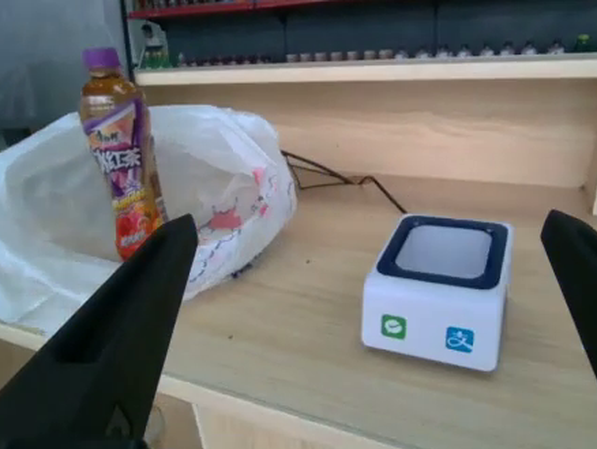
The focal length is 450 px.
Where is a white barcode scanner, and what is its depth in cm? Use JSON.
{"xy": [442, 295], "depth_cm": 28.7}
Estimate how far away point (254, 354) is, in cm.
34.3
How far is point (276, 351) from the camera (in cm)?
34.3
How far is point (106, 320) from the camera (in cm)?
8.4
